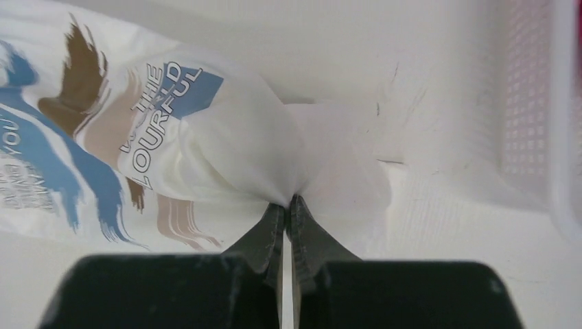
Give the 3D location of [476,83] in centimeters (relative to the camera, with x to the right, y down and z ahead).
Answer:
(18.9, -8.6, 29.9)

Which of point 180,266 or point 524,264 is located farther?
point 524,264

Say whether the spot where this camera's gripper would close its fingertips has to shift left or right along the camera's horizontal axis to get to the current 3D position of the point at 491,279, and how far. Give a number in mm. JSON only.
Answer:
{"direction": "right", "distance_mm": 23}

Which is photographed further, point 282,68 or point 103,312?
point 282,68

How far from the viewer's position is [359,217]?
0.973ft

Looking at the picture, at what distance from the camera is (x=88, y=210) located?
0.876 ft

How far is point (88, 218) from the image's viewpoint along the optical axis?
270 mm

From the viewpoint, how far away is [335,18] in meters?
0.300

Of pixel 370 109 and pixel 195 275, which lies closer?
pixel 195 275

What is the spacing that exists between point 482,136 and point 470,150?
0.019 metres

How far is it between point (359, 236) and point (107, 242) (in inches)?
9.50

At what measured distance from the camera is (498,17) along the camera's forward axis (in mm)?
298

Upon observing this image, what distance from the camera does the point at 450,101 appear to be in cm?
30.0

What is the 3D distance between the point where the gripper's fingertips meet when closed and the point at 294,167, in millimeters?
18

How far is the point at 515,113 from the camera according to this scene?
0.890 ft

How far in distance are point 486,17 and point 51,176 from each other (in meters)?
0.445

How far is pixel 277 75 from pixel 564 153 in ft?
0.775

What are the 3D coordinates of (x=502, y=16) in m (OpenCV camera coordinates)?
(0.214, -0.154, 0.298)

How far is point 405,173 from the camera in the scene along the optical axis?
0.992ft

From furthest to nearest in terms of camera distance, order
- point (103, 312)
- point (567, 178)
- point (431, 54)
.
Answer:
point (431, 54), point (567, 178), point (103, 312)

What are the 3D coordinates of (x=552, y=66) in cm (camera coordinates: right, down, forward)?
(16.9, -6.5, 19.0)

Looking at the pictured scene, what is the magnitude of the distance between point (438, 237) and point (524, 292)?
0.107m

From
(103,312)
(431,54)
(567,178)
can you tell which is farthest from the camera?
(431,54)

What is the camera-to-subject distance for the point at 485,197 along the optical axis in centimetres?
30.2

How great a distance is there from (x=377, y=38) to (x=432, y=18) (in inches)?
2.32

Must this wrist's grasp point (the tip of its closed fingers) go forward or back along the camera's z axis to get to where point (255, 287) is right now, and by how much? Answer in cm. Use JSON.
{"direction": "back", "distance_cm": 10.4}

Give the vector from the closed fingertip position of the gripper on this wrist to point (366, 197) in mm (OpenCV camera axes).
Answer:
(77, 12, 148)
